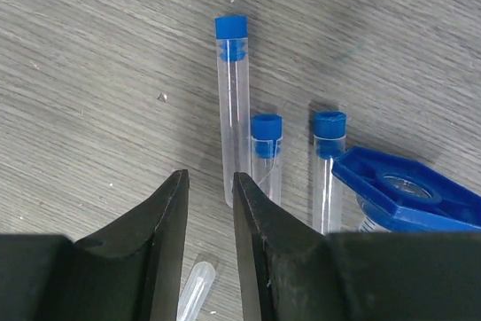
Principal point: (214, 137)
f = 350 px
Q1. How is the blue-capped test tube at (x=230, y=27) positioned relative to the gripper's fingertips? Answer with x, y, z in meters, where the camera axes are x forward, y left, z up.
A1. (-0.015, -0.008, 0.060)

